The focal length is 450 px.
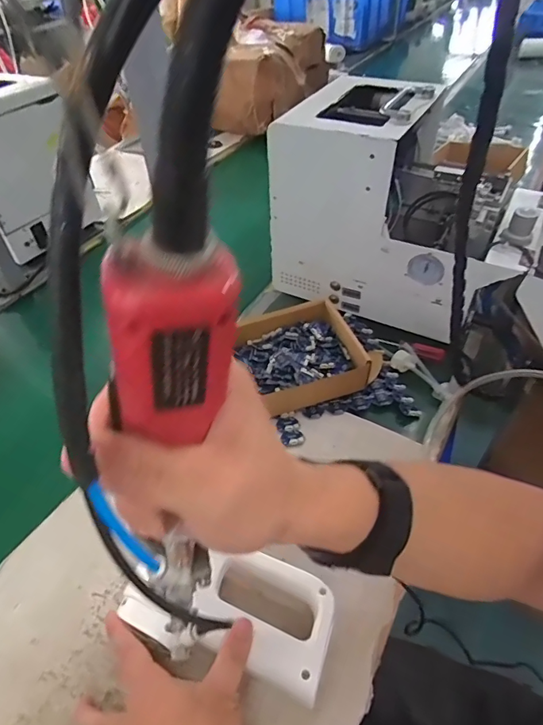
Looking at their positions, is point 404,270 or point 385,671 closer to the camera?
point 385,671

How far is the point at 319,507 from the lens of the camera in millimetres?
218

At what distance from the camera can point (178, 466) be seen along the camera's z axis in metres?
0.167

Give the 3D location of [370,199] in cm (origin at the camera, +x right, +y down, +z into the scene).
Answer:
(12.5, -20.7, 57.6)

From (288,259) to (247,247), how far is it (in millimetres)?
929

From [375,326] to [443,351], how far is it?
0.337ft

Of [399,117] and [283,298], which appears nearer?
[399,117]

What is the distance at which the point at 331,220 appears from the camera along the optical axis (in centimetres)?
62.6

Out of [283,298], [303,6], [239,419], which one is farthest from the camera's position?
[303,6]

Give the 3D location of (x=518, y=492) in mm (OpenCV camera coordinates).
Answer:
(175, 92, 328)

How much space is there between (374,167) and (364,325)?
23.3cm

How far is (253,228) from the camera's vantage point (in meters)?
1.529

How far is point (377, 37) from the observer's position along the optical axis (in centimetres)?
213.3

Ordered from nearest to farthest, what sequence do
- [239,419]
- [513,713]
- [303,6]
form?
[239,419], [513,713], [303,6]

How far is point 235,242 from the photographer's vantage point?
5.183 ft

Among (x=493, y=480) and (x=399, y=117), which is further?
(x=399, y=117)

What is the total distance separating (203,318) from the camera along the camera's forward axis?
0.131 meters

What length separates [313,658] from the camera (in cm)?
36.2

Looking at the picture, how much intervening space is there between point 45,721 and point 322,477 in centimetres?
35.3

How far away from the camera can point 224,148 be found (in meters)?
1.249

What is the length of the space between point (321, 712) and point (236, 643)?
0.100 m

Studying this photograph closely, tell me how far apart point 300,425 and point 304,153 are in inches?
13.62

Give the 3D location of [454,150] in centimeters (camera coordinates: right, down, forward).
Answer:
(39.7, -46.2, 99.7)
